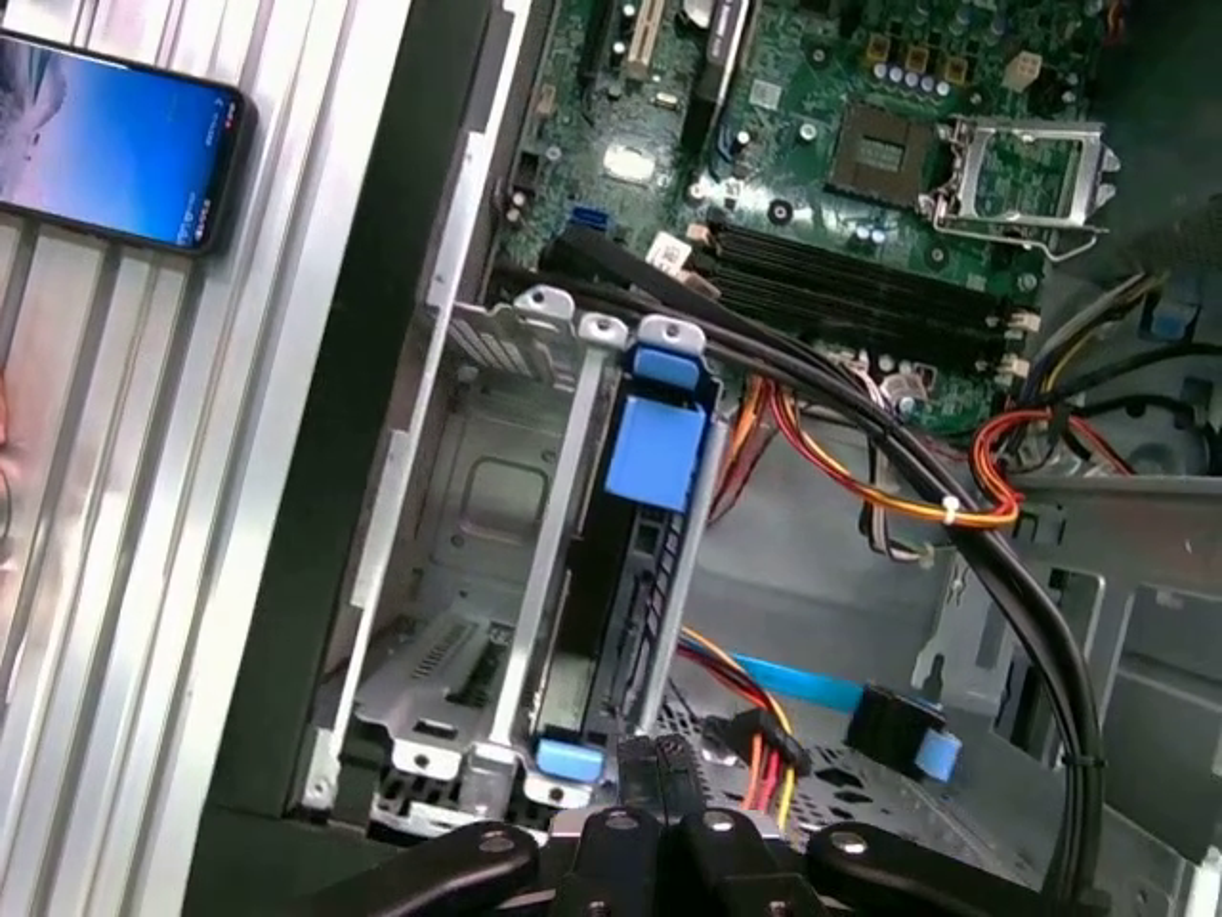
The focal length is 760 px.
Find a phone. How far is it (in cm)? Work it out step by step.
Pixel: (117, 132)
Edges: (87, 227), (128, 64)
Apparent span = sqrt((128 - 87)^2 + (227 - 64)^2) = 168 px
Actual span ≈ 7.6 cm
Distance = focal length * actual span / apparent span = 760 * 7.6 / 168 = 34.4 cm
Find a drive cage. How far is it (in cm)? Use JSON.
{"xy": [478, 574], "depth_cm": 35.0}
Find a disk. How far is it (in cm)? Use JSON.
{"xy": [648, 459], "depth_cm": 19.8}
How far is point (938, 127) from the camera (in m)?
0.34
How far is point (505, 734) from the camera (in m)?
0.20
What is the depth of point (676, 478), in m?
0.20
